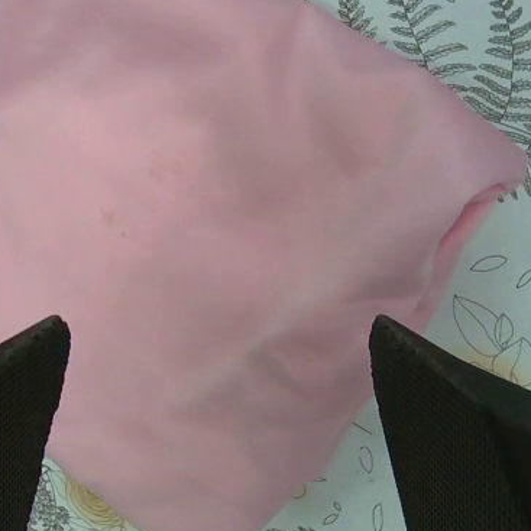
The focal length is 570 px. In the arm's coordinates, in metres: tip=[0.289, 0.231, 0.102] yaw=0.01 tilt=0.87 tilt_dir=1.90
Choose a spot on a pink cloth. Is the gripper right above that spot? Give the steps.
Pink cloth: pixel (207, 177)
Spot straight below the gripper: (285, 296)
Offset right in the picture ≈ -0.033 m
Offset up in the picture ≈ 0.046 m
Picture right, in the arm's axes = (cos(yaw), sin(yaw)) = (cos(0.01), sin(0.01)) = (1.000, 0.010)
Picture up, in the arm's axes = (-sin(yaw), cos(yaw)) = (-0.010, 1.000)
Move = offset right × picture right + offset up × picture up = -0.033 × (1.000, 0.010) + 0.046 × (-0.010, 1.000) = (-0.033, 0.046) m
Goal = tip + move = (0.289, 0.231) + (-0.033, 0.046) = (0.256, 0.277) m
Distance to move = √((-0.033)² + 0.046²) = 0.057 m
Lined up (within 0.02 m)? 0.057 ≥ 0.02, so no
